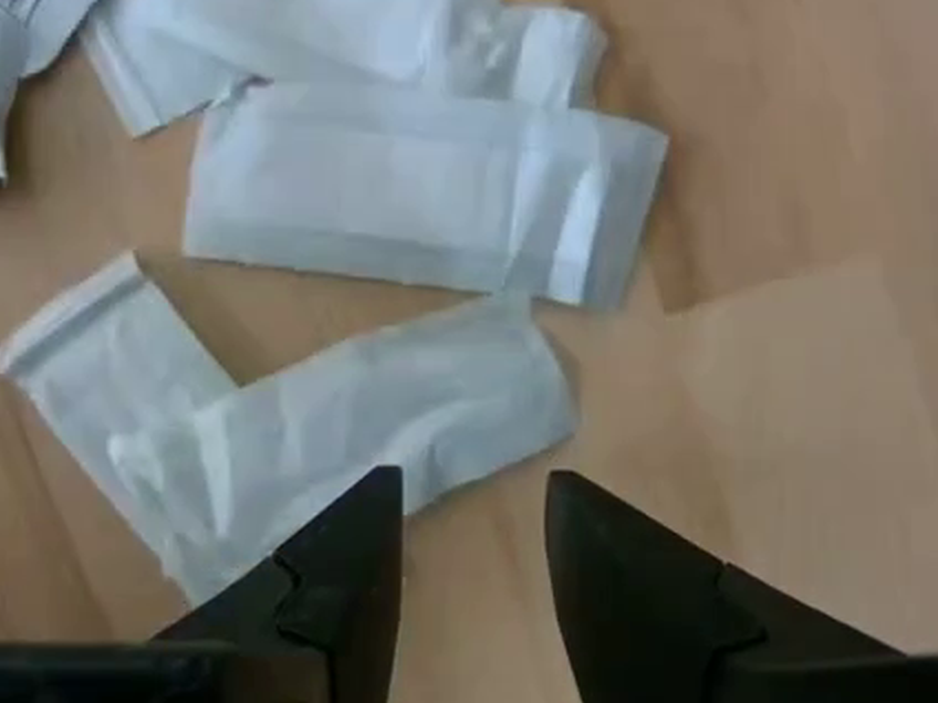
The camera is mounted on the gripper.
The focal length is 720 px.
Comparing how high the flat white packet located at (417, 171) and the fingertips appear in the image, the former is higher.
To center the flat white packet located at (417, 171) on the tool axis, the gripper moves 11 mm to the left and 48 mm up.
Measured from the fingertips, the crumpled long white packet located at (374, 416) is 31 mm away.
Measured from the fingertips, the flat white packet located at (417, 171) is 66 mm away.
